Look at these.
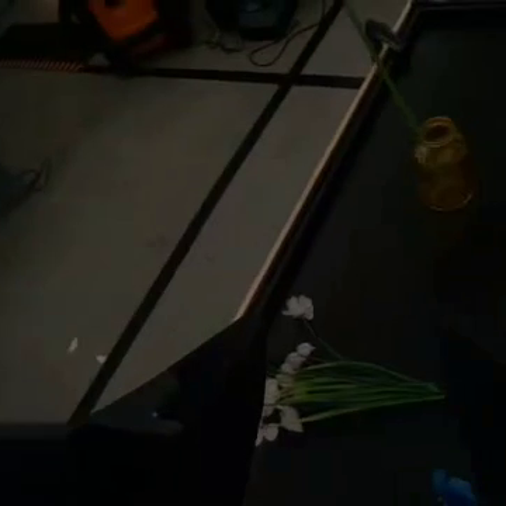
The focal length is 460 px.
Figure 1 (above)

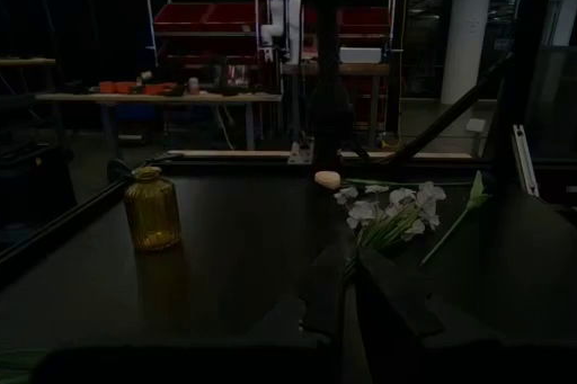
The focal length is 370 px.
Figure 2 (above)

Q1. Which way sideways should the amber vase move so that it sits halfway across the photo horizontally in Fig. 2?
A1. right

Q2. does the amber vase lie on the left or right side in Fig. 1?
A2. right

